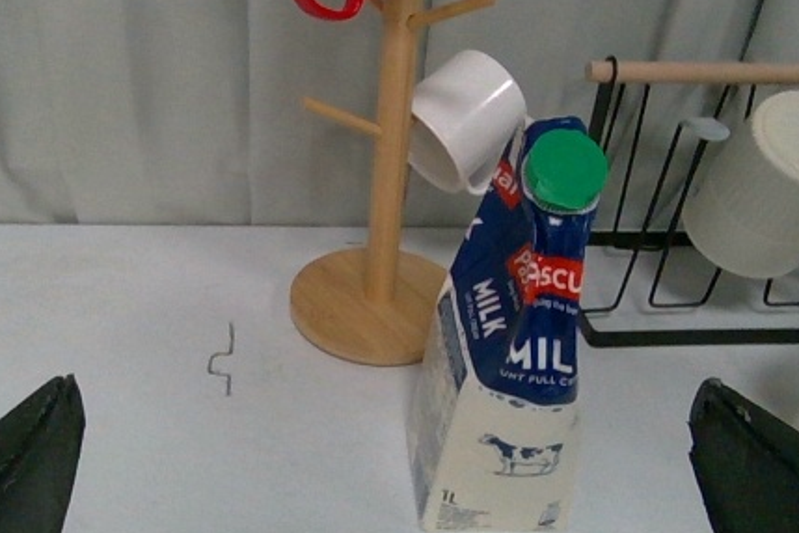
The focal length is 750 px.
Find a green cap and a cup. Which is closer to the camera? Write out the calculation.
Green cap: pixel (563, 164), depth ≈ 28.2 cm
Cup: pixel (468, 105), depth ≈ 45.8 cm
Compare the depths: 28.2 < 45.8
Closer: green cap
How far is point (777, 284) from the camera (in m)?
0.564
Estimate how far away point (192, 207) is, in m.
0.614
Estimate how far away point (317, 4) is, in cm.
37.2
